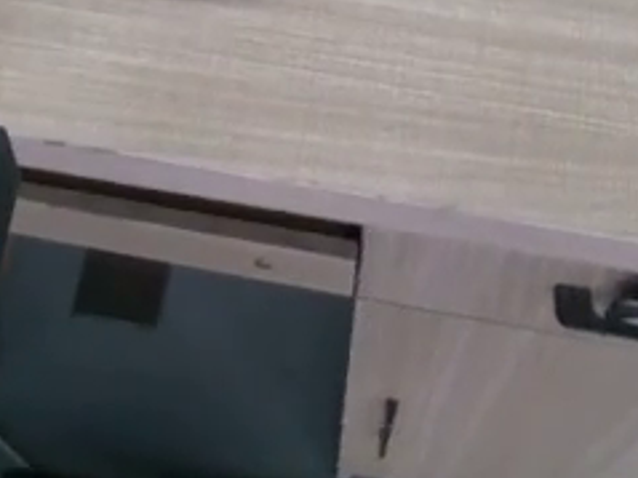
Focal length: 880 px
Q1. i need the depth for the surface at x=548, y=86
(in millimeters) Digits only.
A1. 441

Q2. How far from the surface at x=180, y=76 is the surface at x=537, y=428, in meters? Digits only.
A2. 0.441

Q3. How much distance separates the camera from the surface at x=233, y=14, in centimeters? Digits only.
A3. 45.6

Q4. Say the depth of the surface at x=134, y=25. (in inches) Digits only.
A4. 17.8

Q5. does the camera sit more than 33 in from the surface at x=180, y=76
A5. No.

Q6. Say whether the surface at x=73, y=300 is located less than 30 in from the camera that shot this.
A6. No.

